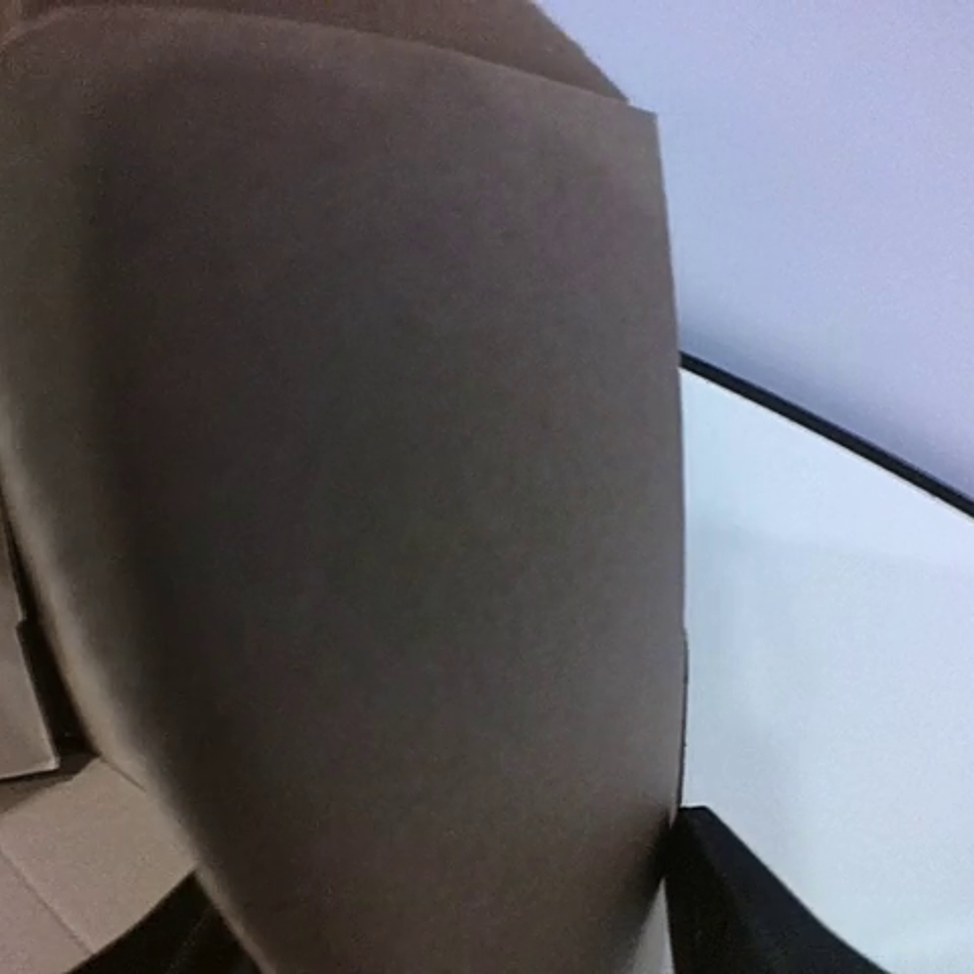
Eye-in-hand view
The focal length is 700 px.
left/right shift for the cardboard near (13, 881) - left by 16.0 cm
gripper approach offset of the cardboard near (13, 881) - 3.4 cm
